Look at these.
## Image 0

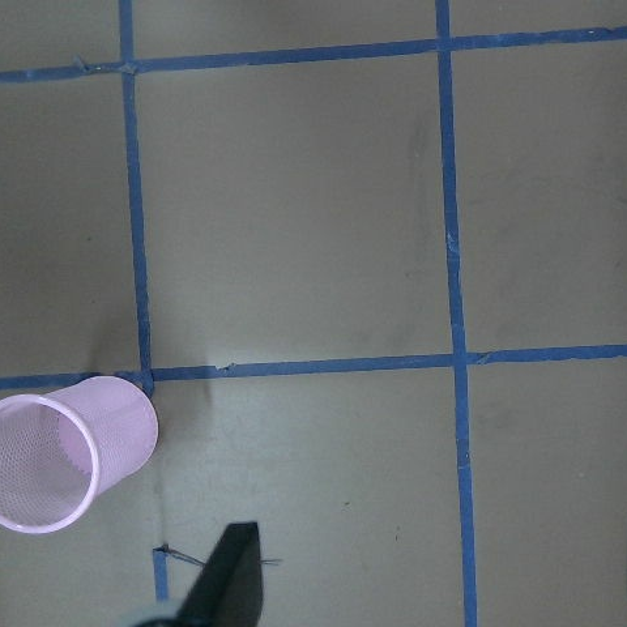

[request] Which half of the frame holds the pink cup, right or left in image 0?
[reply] left
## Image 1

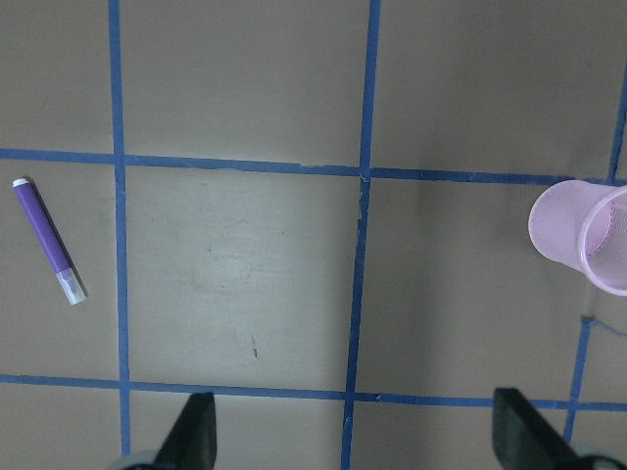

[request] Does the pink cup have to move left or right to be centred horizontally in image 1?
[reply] left
